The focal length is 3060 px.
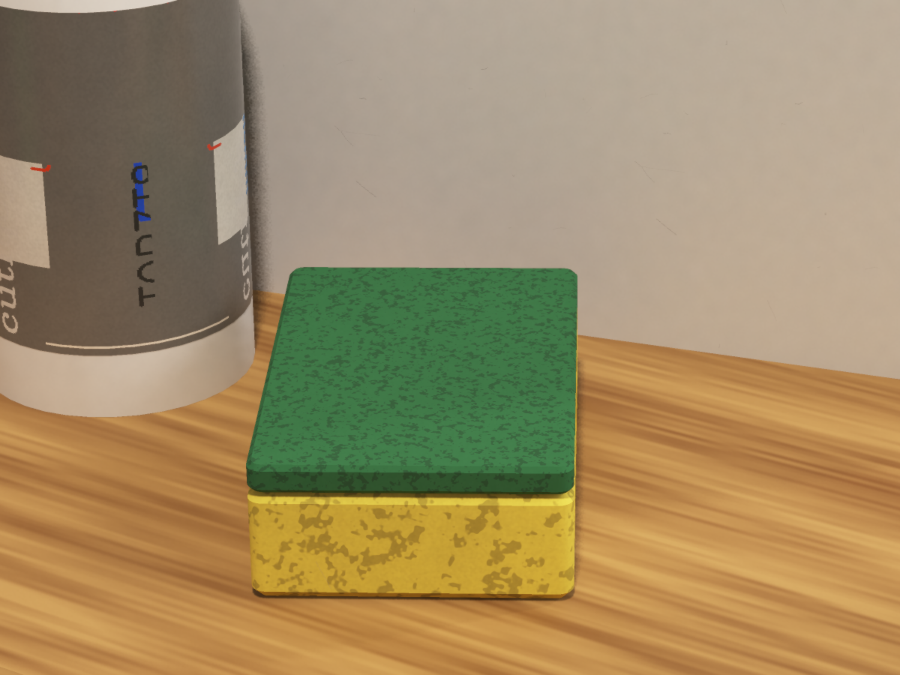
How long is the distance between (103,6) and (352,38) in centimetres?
8.2

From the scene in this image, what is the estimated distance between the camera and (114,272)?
66.3 cm

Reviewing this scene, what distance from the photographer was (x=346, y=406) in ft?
2.010

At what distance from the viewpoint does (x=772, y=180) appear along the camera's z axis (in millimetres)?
680

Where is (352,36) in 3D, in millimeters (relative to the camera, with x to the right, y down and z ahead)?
(-22, -69, 702)

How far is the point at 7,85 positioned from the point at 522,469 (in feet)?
0.484

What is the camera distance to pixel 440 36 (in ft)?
2.278

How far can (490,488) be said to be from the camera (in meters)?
0.589

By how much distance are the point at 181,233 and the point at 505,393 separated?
3.58 inches

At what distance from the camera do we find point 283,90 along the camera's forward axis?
714mm

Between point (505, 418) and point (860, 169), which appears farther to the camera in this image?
point (860, 169)

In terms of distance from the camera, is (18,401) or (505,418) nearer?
(505,418)

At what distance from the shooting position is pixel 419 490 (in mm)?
590

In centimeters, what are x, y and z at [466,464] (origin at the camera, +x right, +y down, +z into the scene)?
(0.3, 2.4, 58.9)

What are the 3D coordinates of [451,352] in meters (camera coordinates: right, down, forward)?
(0.000, 0.003, 0.635)

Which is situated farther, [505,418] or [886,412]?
[886,412]

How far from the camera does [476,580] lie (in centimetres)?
59.8

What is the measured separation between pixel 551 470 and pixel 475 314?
7.3 cm

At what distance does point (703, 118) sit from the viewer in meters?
0.680

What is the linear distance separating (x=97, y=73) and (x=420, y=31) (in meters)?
0.086

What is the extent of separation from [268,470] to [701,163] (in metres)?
0.146
